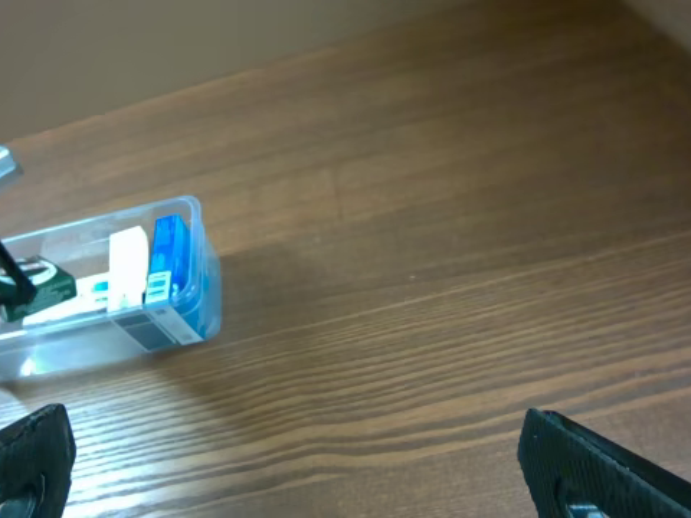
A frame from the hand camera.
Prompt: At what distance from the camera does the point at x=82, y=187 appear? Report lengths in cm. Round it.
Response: approximately 67 centimetres

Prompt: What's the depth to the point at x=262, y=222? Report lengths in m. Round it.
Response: approximately 0.57 metres

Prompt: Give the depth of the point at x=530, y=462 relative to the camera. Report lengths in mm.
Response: approximately 96 millimetres

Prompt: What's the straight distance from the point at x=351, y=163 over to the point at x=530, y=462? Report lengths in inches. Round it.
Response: approximately 21 inches

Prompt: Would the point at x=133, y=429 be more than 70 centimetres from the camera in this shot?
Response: no

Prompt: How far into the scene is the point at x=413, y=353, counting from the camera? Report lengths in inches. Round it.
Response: approximately 18 inches

